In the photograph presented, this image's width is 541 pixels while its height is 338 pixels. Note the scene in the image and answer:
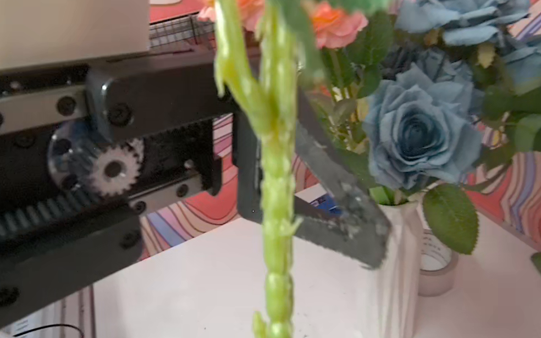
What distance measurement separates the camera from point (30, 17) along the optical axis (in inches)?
4.18

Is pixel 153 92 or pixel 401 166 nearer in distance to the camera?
pixel 153 92

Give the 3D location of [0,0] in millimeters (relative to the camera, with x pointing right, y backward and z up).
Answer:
(-70, -101, 41)

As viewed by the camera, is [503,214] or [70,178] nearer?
[70,178]

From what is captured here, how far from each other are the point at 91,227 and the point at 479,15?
0.265 metres

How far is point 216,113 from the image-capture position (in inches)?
5.59

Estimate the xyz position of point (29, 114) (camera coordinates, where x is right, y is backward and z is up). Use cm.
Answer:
(-6.9, -11.0, 1.5)

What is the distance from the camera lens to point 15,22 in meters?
0.105

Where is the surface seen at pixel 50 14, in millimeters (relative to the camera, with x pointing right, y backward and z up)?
(-62, -109, 41)

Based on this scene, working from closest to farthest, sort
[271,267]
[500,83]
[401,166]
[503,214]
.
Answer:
[271,267]
[401,166]
[500,83]
[503,214]

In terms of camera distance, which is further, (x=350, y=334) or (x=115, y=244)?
(x=350, y=334)

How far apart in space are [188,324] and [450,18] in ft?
1.786

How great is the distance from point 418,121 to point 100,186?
8.53 inches

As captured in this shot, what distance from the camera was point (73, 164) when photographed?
0.426 ft

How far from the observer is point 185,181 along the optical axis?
16.2 centimetres

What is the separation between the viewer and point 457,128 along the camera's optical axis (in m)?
0.253

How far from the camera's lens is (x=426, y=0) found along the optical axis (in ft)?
0.905

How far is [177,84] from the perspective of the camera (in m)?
0.125

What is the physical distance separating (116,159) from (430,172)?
8.46 inches

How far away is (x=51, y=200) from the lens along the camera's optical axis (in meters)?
0.129

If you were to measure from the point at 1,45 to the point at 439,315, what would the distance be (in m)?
0.595

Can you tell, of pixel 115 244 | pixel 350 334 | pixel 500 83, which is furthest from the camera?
pixel 350 334
